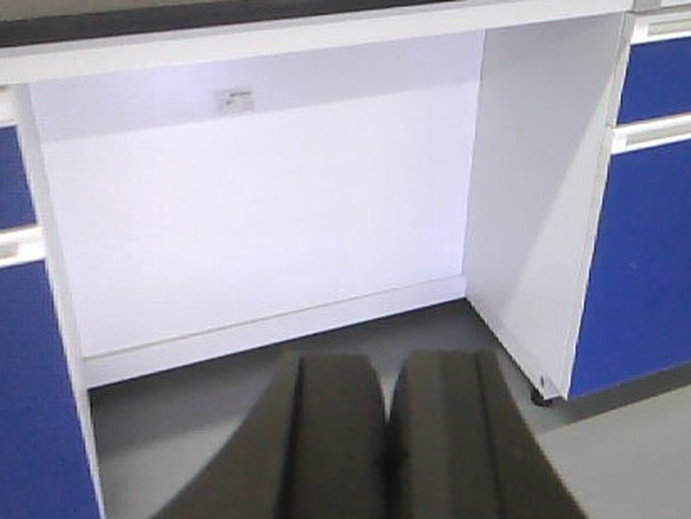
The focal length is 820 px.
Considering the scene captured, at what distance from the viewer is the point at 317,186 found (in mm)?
1332

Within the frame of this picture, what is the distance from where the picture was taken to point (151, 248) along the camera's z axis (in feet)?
4.233

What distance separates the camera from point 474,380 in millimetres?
108

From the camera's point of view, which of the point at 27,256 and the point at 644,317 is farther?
the point at 644,317

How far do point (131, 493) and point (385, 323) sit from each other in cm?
54.6

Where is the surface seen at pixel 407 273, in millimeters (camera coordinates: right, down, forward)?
(113, 26, 1509)

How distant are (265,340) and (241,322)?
6.1cm

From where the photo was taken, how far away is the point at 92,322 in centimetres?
132.7

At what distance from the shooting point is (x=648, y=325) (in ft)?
4.127

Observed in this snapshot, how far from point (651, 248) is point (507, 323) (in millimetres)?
326

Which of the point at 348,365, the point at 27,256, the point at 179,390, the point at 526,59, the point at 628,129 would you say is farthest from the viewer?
the point at 179,390

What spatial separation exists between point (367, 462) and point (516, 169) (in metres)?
1.225

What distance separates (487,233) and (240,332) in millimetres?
458

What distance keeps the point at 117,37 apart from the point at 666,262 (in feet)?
2.748

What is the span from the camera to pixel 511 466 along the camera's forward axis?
0.092 metres

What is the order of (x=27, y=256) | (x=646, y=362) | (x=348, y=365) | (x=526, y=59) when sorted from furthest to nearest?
(x=646, y=362) → (x=526, y=59) → (x=27, y=256) → (x=348, y=365)

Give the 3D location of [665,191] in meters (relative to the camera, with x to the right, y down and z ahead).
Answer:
(0.439, -0.093, 1.114)

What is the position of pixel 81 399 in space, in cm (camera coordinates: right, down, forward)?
(-32.2, 16.9, 104.7)

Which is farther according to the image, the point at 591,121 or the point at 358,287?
the point at 358,287

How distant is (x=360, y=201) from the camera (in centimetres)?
138.0

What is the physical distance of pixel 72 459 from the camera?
998mm

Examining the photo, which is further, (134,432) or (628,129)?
(134,432)

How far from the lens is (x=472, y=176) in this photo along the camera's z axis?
142.3 centimetres
